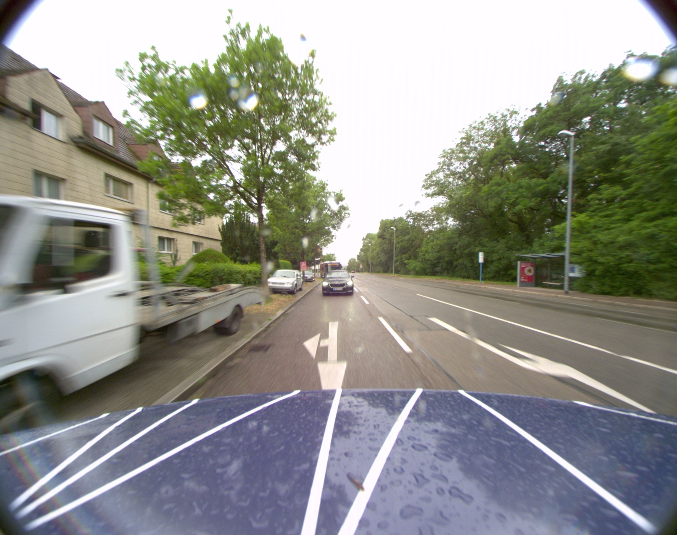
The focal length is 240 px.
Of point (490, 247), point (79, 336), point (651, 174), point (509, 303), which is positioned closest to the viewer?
point (79, 336)

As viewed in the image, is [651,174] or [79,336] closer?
[79,336]

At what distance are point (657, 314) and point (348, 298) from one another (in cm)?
1127

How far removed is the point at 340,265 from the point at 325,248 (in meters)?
4.60

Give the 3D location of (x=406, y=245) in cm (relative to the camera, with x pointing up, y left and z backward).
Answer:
(539, -1459, -5223)

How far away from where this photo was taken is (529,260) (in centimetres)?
2107

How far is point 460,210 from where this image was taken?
29423mm

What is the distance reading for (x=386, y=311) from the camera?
329 inches

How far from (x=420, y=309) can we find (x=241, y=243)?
54.4 ft

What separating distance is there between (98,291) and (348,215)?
2096 cm

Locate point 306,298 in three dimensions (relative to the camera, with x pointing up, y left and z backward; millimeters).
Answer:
(-1642, 1929, -13640)

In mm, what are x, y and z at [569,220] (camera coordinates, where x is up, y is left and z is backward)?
(3151, -14648, -15149)

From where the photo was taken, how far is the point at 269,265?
1083 inches

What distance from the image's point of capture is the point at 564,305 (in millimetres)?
10017

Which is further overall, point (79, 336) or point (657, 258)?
point (657, 258)

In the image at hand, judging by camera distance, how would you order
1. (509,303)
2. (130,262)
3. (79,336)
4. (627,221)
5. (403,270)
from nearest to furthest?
(79,336), (130,262), (509,303), (627,221), (403,270)

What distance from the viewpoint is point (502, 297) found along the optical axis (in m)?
12.5

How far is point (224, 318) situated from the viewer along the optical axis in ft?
16.1

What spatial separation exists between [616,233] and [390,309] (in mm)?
15965

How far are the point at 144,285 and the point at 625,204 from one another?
84.5 ft

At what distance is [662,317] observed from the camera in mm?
7748

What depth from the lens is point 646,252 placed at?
497 inches

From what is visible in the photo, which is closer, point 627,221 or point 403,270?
point 627,221
